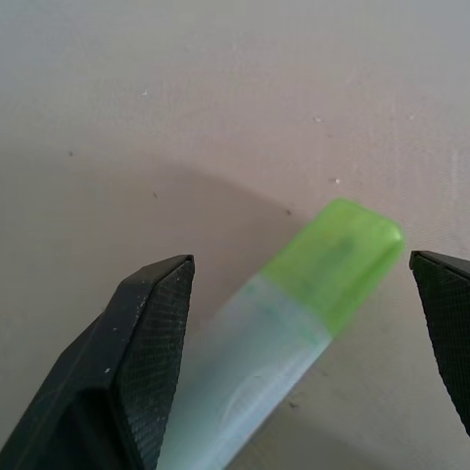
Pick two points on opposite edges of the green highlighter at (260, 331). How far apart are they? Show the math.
True size ≈ 2.6 cm
Edge pixels: (227, 303), (306, 370)
Size in pixels = sqrt((306 - 227)^2 + (370 - 303)^2) = 104 px
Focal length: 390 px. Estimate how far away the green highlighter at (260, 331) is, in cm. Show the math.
Depth = focal length * true size / size in pixels = 390 * 2.6 / 104 = 9.8 cm
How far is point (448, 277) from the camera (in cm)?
8.3
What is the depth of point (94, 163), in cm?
13.6
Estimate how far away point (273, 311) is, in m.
0.096
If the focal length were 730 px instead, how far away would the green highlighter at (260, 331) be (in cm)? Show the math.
Depth = focal length * true size / size in pixels = 730 * 2.6 / 104 = 18.2 cm
